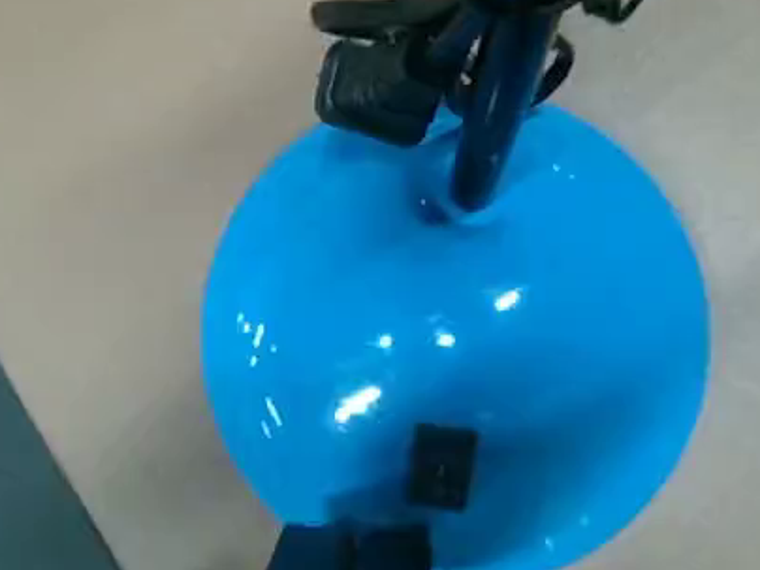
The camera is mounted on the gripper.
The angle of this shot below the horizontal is 78 degrees.
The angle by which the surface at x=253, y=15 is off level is 0 degrees.
